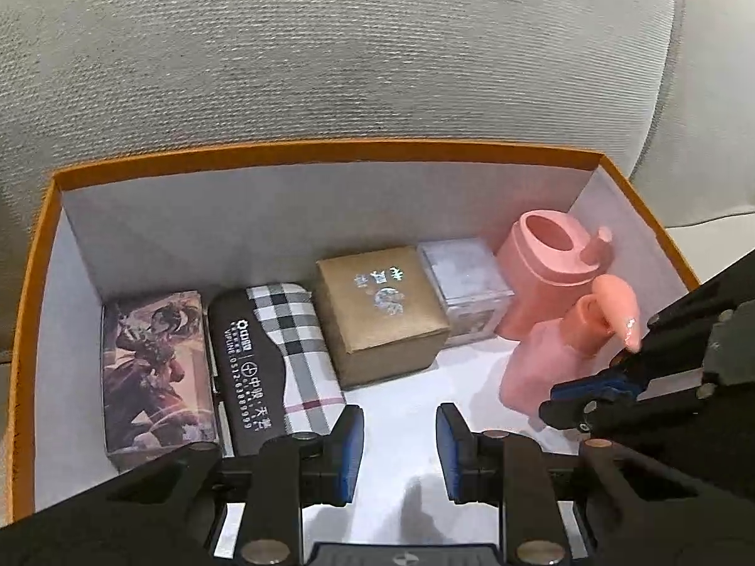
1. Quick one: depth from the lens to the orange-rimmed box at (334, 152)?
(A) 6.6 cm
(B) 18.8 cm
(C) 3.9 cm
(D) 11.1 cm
(B) 18.8 cm
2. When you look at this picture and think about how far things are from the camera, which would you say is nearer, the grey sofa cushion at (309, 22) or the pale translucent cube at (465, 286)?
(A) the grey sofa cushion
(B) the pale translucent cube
(A) the grey sofa cushion
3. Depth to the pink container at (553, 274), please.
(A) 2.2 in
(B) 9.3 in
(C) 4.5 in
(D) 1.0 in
(B) 9.3 in
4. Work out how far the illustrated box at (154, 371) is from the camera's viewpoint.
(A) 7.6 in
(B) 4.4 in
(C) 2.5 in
(A) 7.6 in
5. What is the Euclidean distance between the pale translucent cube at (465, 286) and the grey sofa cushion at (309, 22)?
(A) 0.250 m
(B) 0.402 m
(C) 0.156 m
(C) 0.156 m
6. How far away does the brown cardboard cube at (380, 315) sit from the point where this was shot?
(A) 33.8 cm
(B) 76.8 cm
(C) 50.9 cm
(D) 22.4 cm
(D) 22.4 cm
